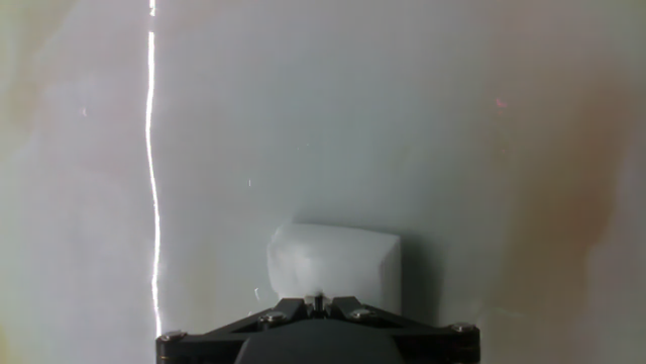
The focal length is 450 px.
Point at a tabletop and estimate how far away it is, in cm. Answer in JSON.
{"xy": [405, 120], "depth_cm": 24.2}
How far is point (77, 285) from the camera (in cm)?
32.3
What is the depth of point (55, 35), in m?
0.30
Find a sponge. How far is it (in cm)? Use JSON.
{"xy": [331, 265], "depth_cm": 23.3}
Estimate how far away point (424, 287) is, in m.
0.25
